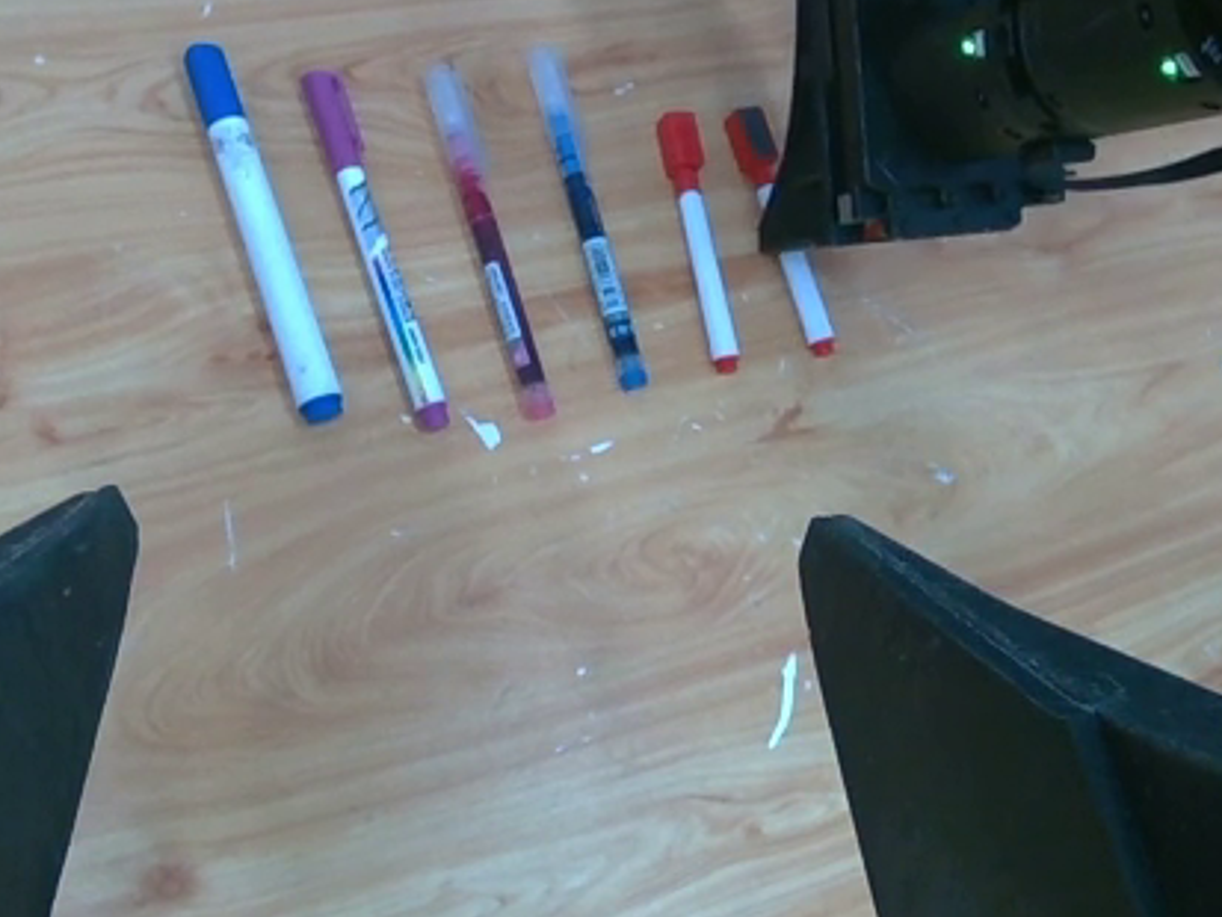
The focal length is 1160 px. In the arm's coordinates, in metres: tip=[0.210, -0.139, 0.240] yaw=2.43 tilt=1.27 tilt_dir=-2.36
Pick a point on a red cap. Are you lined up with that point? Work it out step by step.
Red cap: at (682, 152)
Where the gripper would land, going straight down: (300, 714)
Gap right in the image ≈ 0.130 m
Gap up in the image ≈ 0.214 m
Image right, in the arm's axes = (cos(yaw), sin(yaw)) = (cos(2.43), sin(2.43)) = (-0.757, 0.653)
Image up, in the arm's axes = (-sin(yaw), cos(yaw)) = (-0.653, -0.757)
Move = gap right × image right + gap up × image up = 0.130 × (-0.757, 0.653) + 0.214 × (-0.653, -0.757) = (-0.238, -0.077) m
Target = tip + move = (0.210, -0.139) + (-0.238, -0.077) = (-0.028, -0.216) m
Length of the move = √((-0.238)² + (-0.077)²) = 0.250 m
Lined up (within 0.02 m)? 0.250 ≥ 0.02, so no
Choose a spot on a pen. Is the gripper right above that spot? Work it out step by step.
Pen: at (326, 99)
Where the gripper would land, going straight down: (300, 714)
Gap right in the image ≈ -0.008 m (as if seen from straight overhead; perspective puts the point's pixel right of the landing spot)
Gap up in the image ≈ 0.214 m
Image right, in the arm's axes = (cos(yaw), sin(yaw)) = (cos(2.43), sin(2.43)) = (-0.757, 0.653)
Image up, in the arm's axes = (-sin(yaw), cos(yaw)) = (-0.653, -0.757)
Move = gap right × image right + gap up × image up = -0.008 × (-0.757, 0.653) + 0.214 × (-0.653, -0.757) = (-0.134, -0.167) m
Target = tip + move = (0.210, -0.139) + (-0.134, -0.167) = (0.076, -0.306) m
Length of the move = √((-0.134)² + (-0.167)²) = 0.214 m
Lined up (within 0.02 m)? 0.214 ≥ 0.02, so no
